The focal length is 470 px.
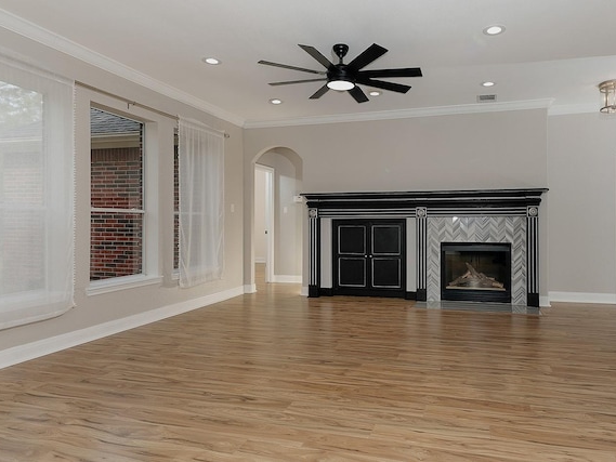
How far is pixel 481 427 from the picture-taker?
93.4 inches

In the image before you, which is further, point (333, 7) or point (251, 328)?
point (251, 328)

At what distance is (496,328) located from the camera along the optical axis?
15.5ft

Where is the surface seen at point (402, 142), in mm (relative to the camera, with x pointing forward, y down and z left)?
(6572, -1244, -1321)

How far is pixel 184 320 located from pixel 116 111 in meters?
2.29

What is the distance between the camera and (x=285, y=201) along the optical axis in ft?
28.1

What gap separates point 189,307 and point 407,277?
2945 millimetres

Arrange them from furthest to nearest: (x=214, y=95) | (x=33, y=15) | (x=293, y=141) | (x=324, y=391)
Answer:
(x=293, y=141) > (x=214, y=95) > (x=33, y=15) > (x=324, y=391)

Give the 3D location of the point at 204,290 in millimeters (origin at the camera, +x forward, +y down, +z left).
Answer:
(6177, 778, 1357)

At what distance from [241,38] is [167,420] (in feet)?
9.85

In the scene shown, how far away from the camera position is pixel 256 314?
551 centimetres

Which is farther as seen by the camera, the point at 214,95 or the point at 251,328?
the point at 214,95

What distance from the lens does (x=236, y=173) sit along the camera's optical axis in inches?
275

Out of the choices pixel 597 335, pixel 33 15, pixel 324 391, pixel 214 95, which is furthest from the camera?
pixel 214 95

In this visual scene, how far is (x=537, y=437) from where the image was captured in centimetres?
226

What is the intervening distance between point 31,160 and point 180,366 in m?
1.92

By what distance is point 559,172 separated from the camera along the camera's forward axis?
20.6ft

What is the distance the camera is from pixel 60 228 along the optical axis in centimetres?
386

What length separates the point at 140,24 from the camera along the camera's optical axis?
146 inches

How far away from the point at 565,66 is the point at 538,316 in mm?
2717

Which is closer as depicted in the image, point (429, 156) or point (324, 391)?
point (324, 391)

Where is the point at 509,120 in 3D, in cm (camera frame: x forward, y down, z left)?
(611, -145, -264)

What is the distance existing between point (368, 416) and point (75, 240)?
3.00 meters
